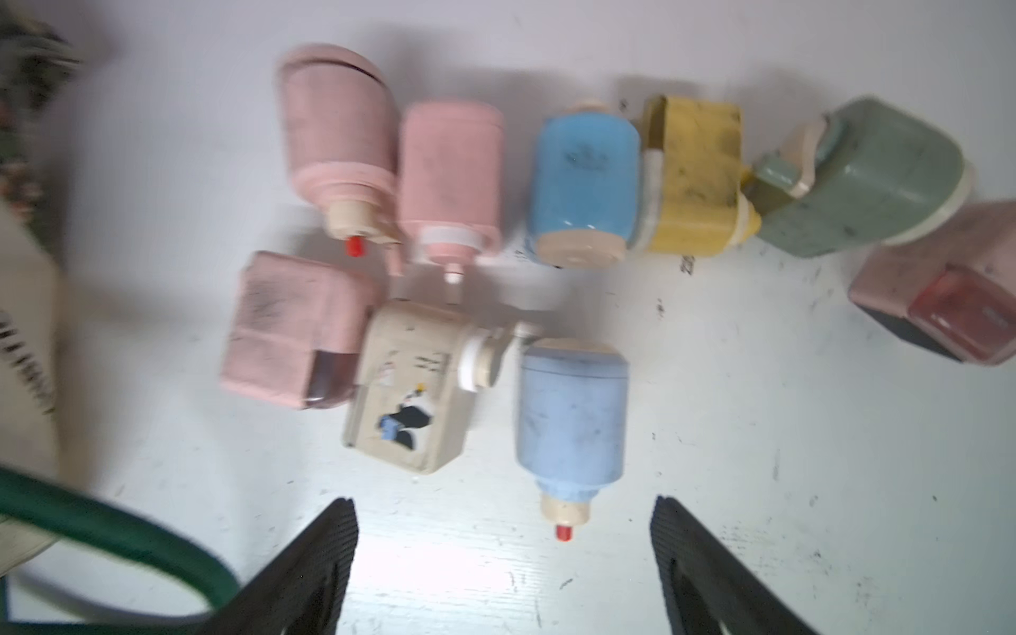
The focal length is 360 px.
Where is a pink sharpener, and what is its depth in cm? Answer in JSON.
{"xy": [305, 307], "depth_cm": 19.7}
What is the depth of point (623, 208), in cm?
17.6
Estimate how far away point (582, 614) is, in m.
0.241
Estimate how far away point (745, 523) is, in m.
0.247
